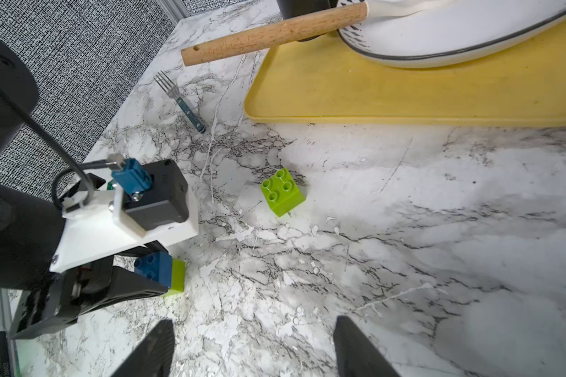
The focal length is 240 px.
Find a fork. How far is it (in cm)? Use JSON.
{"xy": [169, 86], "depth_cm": 49.4}
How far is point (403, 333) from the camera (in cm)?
15.8
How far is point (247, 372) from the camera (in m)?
0.196
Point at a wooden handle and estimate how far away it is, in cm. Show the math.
Location: (301, 27)
Endpoints: (182, 57), (367, 11)
Size in the image = √((367 − 182)² + (57 − 11)²) = 191 px
Actual size ≈ 18.7 cm
Depth = focal length × actual size ÷ size in the image = 240 × 18.7 ÷ 191 = 23.5 cm
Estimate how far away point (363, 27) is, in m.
0.263
